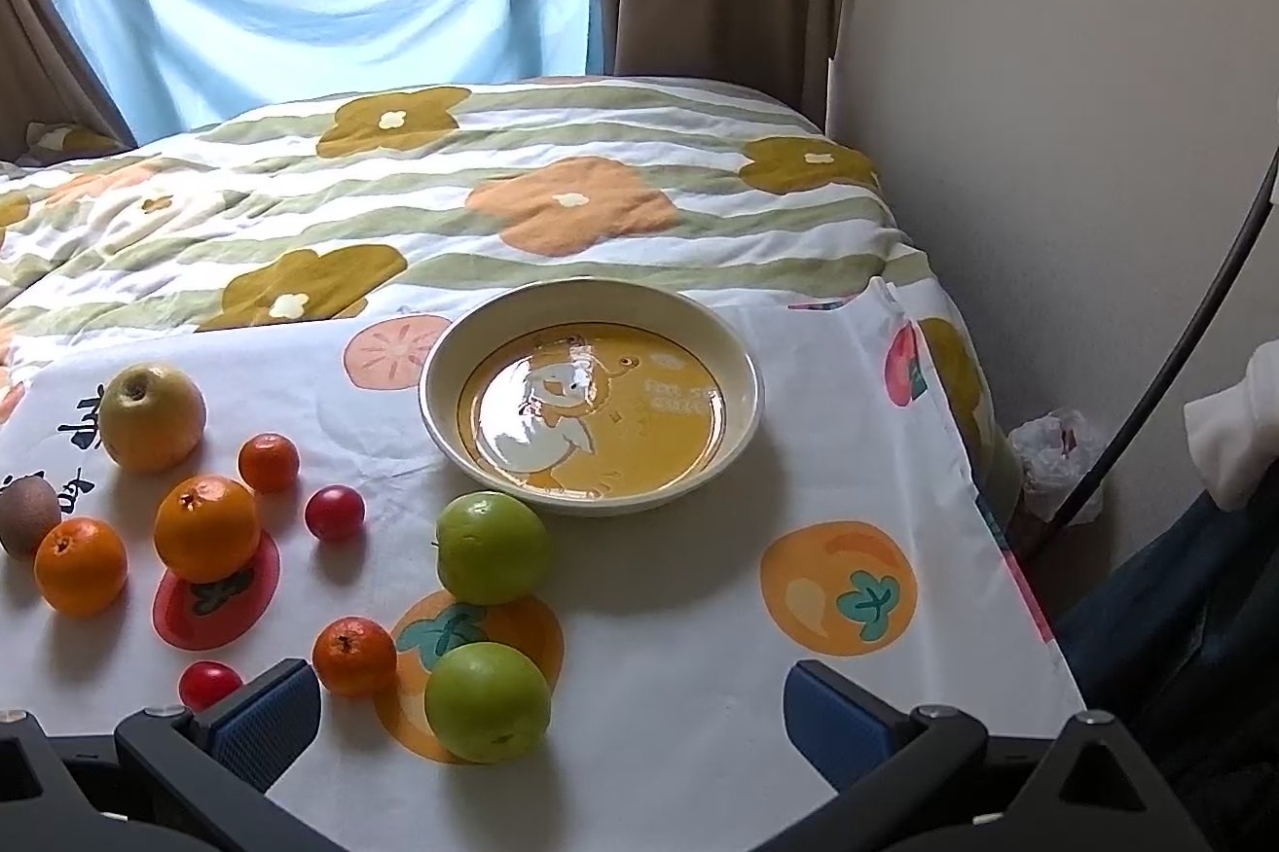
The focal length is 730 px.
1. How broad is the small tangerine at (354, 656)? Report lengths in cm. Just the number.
4.0
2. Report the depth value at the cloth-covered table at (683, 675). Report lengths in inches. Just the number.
13.2
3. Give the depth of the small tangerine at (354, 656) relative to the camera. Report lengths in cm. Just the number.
31.7
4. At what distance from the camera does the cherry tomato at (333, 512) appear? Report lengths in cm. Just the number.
37.9
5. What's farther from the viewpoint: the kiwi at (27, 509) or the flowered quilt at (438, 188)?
flowered quilt
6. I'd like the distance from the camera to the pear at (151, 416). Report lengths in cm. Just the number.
40.1
